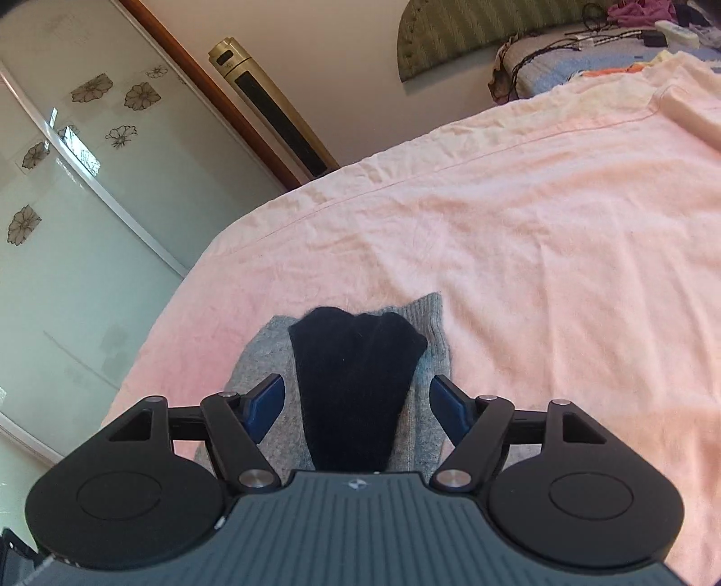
- I want to know how far the grey garment at (432, 333) is from the camera. [centimeters] A rough figure will do. Digits only.
= 23
- How much distance separates the camera from the gold tower fan, in centimeters? A rough figure will do. Digits only.
= 106
